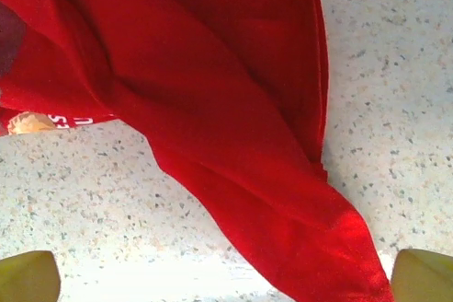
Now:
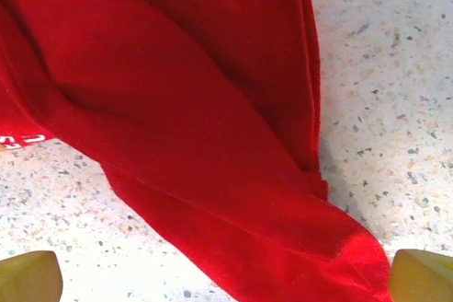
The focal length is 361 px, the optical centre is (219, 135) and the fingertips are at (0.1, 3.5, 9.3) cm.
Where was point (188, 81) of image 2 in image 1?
[224, 83]
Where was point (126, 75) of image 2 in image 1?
[175, 74]
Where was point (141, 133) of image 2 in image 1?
[185, 120]
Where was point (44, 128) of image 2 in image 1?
[108, 109]
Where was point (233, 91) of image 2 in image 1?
[258, 94]
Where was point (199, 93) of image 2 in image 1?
[232, 93]
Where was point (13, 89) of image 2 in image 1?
[84, 77]
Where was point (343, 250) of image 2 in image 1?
[336, 224]
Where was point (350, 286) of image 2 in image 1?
[341, 257]
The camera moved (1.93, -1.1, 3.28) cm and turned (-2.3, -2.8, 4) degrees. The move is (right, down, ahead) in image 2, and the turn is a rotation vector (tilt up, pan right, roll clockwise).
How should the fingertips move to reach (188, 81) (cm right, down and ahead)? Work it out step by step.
In image 1: (224, 83)
Lens distortion: small
Corrected for the turn = (224, 83) rotated by (2.3, 2.8, -4) degrees = (238, 67)
Parallax in x = 238 - 188 = 50 px
Pixels from centre = 238 - 219 = 19 px
Depth = (focal length * move right - pixels from centre * move ahead) / parallax = (361 * 1.93 - 19 * 3.28) / 50 = (696.73 - 62.32) / 50 = 634.41 / 50 = 12.7 cm
Right of the camera = (x - centre x) * depth / focal length = (188 - 219) * 12.7 / 361 = -1.1 cm
Down from the camera = (y - centre y) * depth / focal length = (81 - 135) * 12.7 / 361 = -1.9 cm
From the fingertips = (right, down, depth) - fingertips = (-1.1, -1.9, 12.7) - (0.1, 3.5, 9.3) = (-1.2, -5.4, 3.4) cm
Is that point where the fingertips would close? no
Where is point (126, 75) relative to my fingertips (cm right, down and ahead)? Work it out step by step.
In image 1: (175, 74)
Lens distortion: small
Corrected for the turn = (175, 74) rotated by (2.3, 2.8, -4) degrees = (188, 62)
Parallax in x = 188 - 126 = 62 px
Pixels from centre = 188 - 219 = -31 px
Depth = (focal length * move right - pixels from centre * move ahead) / parallax = (361 * 1.93 - (-31) * 3.28) / 62 = (696.73 - (-101.68)) / 62 = 798.41 / 62 = 12.9 cm
Right of the camera = (x - centre x) * depth / focal length = (126 - 219) * 12.9 / 361 = -3.3 cm
Down from the camera = (y - centre y) * depth / focal length = (75 - 135) * 12.9 / 361 = -2.1 cm
From the fingertips = (right, down, depth) - fingertips = (-3.3, -2.1, 12.9) - (0.1, 3.5, 9.3) = (-3.4, -5.6, 3.6) cm
Is that point where the fingertips would close? no
